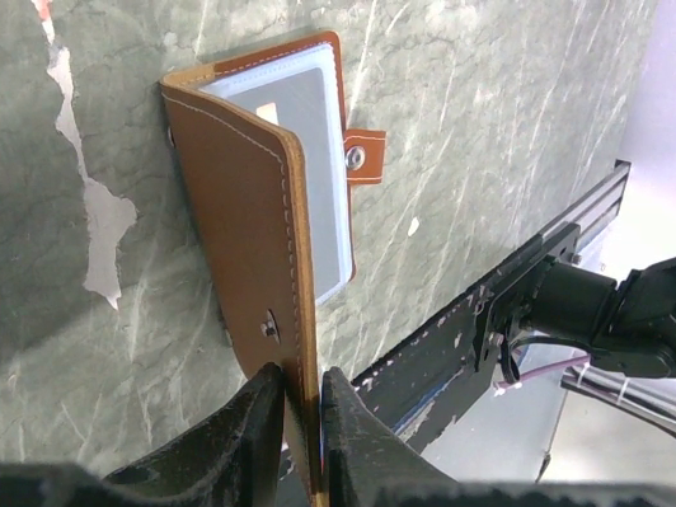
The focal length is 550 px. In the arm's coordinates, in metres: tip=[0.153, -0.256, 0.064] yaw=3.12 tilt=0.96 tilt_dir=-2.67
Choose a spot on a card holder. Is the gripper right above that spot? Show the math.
Card holder: at (238, 153)
Spot straight below the gripper: (165, 306)
Offset right in the picture ≈ -0.008 m (measured in the arm's xy plane; from this camera angle, the point appears right of the landing spot)
Offset up in the picture ≈ 0.059 m
Picture right, in the arm's axes = (cos(yaw), sin(yaw)) = (cos(3.12), sin(3.12)) = (-1.000, 0.022)
Picture up, in the arm's axes = (-sin(yaw), cos(yaw)) = (-0.022, -1.000)
Move = offset right × picture right + offset up × picture up = -0.008 × (-1.000, 0.022) + 0.059 × (-0.022, -1.000) = (0.007, -0.059) m
New position = tip + move = (0.153, -0.256) + (0.007, -0.059) = (0.160, -0.315) m
Distance to move = √(0.007² + (-0.059)²) = 0.059 m
Lined up (within 0.02 m)? 0.059 ≥ 0.02, so no
